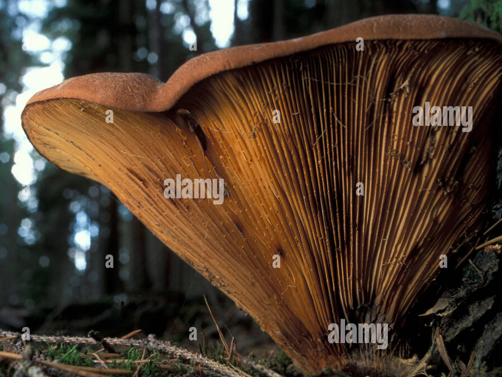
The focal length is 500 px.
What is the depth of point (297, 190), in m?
0.16
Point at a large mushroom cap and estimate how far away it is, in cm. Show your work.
Pixel: (301, 163)
Opposite edges: (40, 153), (489, 163)
Span in the image = sqrt((489 - 40)**2 + (163 - 153)**2) = 449 px
Real span ~ 14.5 cm
Depth = focal length * real span / span in the image = 500 * 14.5 / 449 = 16.1 cm
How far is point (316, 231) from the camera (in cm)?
16.2
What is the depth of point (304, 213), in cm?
16.1
